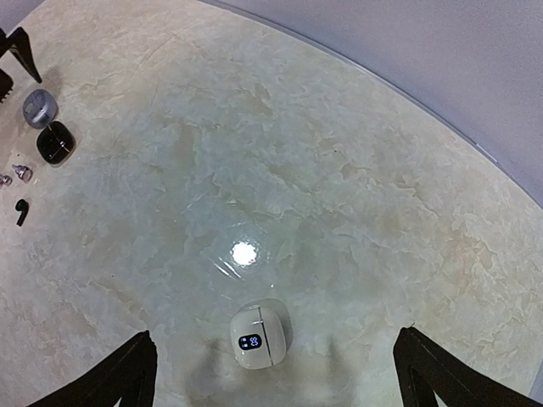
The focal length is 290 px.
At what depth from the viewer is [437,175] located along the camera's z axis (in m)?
0.30

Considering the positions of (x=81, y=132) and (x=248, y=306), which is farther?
(x=81, y=132)

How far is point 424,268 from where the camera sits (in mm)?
267

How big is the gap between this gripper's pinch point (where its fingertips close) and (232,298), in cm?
16.4

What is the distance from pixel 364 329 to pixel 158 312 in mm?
193

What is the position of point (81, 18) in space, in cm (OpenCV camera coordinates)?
(-33.8, -32.5, 36.0)

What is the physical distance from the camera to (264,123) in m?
0.30

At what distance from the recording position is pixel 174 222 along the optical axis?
266mm

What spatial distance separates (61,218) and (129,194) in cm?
8.9

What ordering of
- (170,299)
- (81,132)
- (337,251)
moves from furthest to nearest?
1. (81,132)
2. (337,251)
3. (170,299)

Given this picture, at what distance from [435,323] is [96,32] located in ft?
1.99

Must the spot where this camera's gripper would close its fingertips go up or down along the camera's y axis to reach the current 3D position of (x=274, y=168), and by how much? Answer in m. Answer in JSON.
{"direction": "up", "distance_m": 0.087}

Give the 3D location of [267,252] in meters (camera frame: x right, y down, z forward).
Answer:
(-0.005, 0.046, 0.264)

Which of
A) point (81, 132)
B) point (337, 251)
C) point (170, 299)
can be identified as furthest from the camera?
point (81, 132)

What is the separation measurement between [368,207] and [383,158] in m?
0.06

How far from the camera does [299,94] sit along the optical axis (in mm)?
320

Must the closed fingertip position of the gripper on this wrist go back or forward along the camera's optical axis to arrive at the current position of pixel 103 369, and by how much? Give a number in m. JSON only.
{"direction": "back", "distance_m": 0.029}

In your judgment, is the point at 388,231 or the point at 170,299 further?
the point at 388,231

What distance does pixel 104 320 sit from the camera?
23.2 centimetres

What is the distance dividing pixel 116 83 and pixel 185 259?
0.803ft

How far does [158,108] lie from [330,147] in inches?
7.87

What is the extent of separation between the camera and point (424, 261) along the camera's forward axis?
0.883ft

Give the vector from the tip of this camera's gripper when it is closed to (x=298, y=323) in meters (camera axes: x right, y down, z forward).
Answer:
(0.022, 0.057, 0.152)

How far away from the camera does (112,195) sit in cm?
27.0

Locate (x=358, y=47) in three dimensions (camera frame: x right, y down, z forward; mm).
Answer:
(113, -204, 331)

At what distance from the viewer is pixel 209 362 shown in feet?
0.75

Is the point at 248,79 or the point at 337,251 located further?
the point at 248,79
